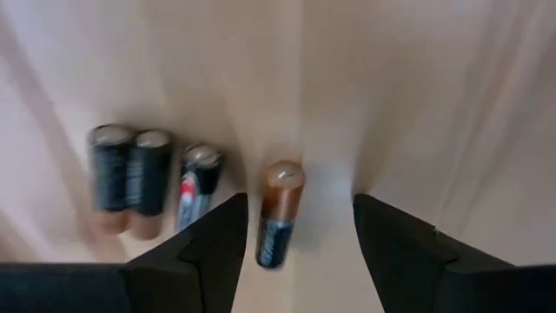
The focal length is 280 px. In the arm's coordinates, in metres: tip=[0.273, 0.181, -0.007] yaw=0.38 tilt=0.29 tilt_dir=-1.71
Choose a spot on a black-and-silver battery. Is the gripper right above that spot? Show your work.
Black-and-silver battery: pixel (201, 156)
Going straight down, the gripper lands at: (306, 200)
Error right in the image ≈ -0.036 m
Error up in the image ≈ 0.024 m
Image right, in the arm's axes = (cos(yaw), sin(yaw)) = (cos(0.38), sin(0.38)) = (0.929, 0.371)
Image up, in the arm's axes = (-sin(yaw), cos(yaw)) = (-0.371, 0.929)
Move = error right × image right + error up × image up = -0.036 × (0.929, 0.371) + 0.024 × (-0.371, 0.929) = (-0.042, 0.009) m
Goal = tip + move = (0.273, 0.181) + (-0.042, 0.009) = (0.231, 0.190) m
Length of the move = √((-0.042)² + 0.009²) = 0.043 m
Lined up (within 0.02 m)? 0.043 ≥ 0.02, so no
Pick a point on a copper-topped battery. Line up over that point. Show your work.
Copper-topped battery: pixel (284, 172)
Going straight down, the gripper lands at: (306, 200)
Error right in the image ≈ -0.008 m
Error up in the image ≈ 0.017 m
Image right, in the arm's axes = (cos(yaw), sin(yaw)) = (cos(0.38), sin(0.38)) = (0.929, 0.371)
Image up, in the arm's axes = (-sin(yaw), cos(yaw)) = (-0.371, 0.929)
Move = error right × image right + error up × image up = -0.008 × (0.929, 0.371) + 0.017 × (-0.371, 0.929) = (-0.014, 0.013) m
Goal = tip + move = (0.273, 0.181) + (-0.014, 0.013) = (0.259, 0.194) m
Length of the move = √((-0.014)² + 0.013²) = 0.019 m
Already lined up (within 0.02 m)? 0.019 < 0.02, so yes
